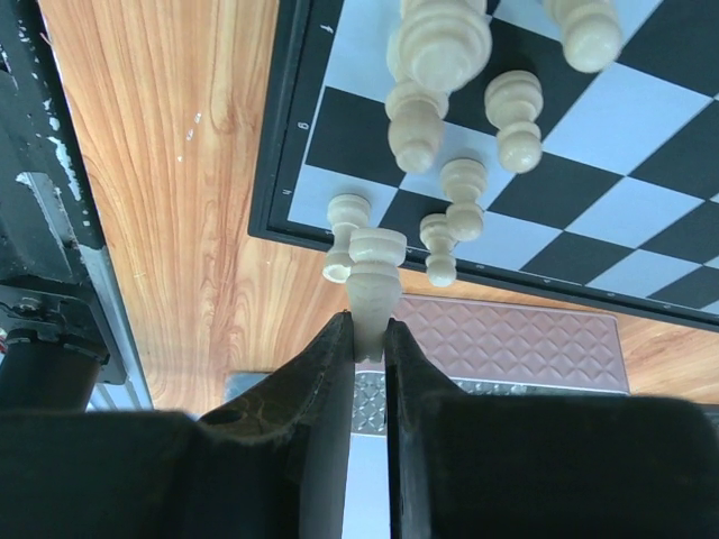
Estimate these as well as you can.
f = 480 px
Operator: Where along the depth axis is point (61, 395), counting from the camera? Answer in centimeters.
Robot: 34.9
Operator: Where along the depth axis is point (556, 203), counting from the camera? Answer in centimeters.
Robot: 17.7
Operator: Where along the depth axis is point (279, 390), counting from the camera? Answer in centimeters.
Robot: 8.7
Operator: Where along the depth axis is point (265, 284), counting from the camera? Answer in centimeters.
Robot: 29.6
